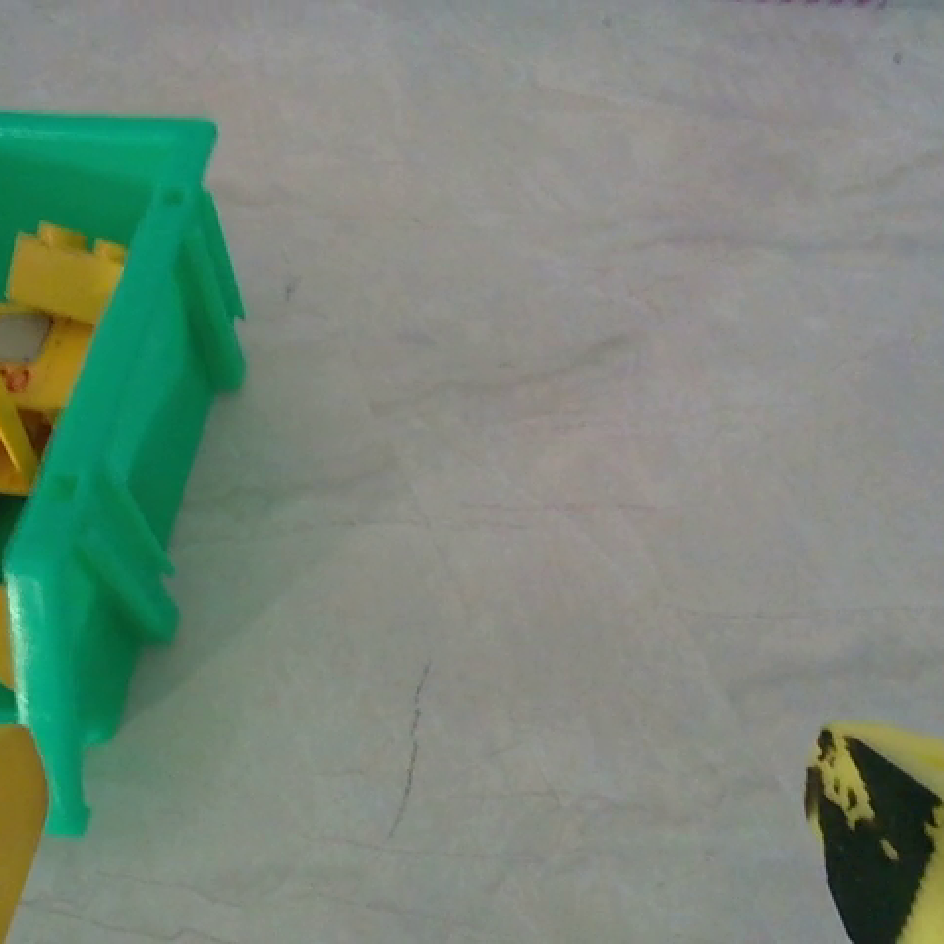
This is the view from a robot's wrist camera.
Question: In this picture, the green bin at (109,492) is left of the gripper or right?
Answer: Hmm, left.

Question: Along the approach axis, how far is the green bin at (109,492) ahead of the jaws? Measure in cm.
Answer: Something like 7.6 cm.

